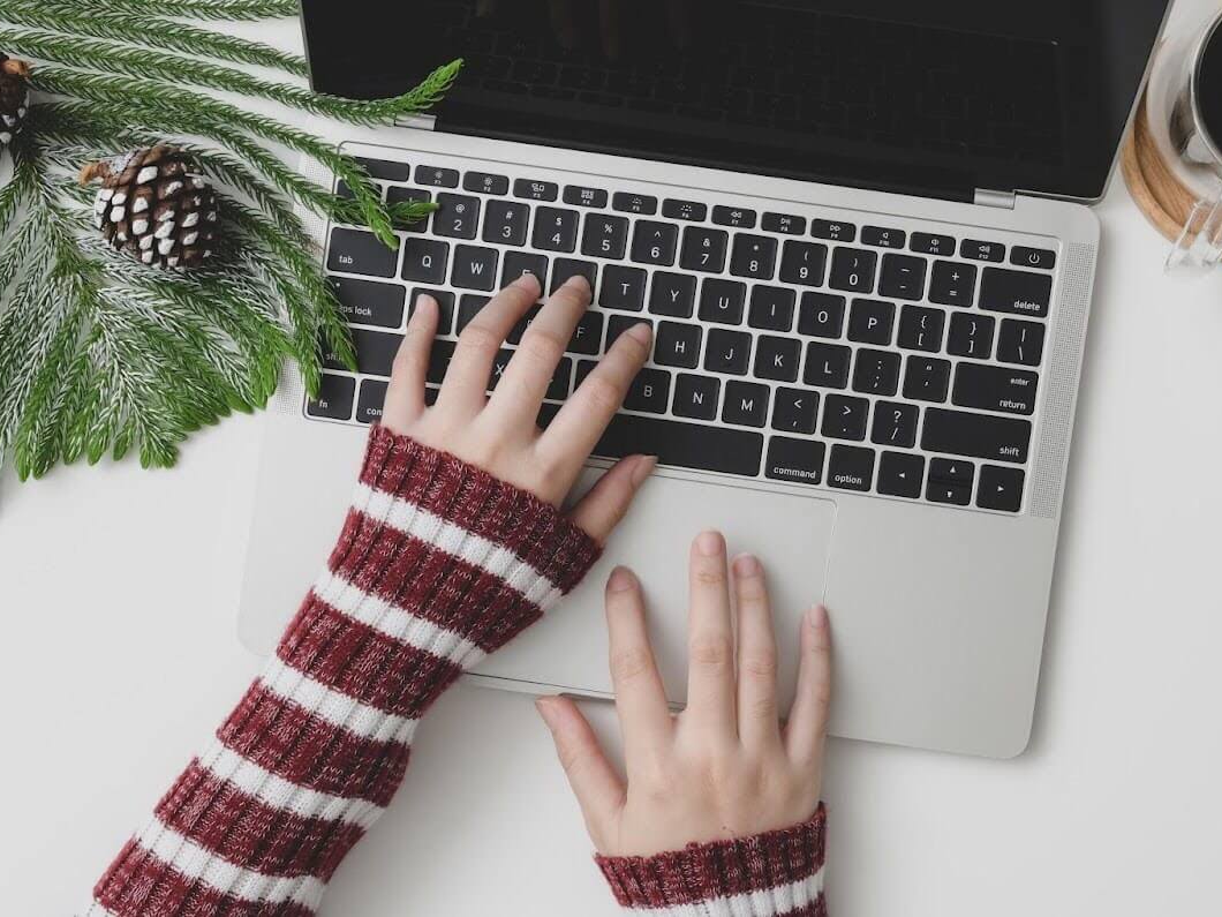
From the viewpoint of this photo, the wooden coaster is 58.5cm away.
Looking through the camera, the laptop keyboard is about 57.1cm away.
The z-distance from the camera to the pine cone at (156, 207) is 54.8cm.
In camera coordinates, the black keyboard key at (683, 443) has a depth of 56.9cm.
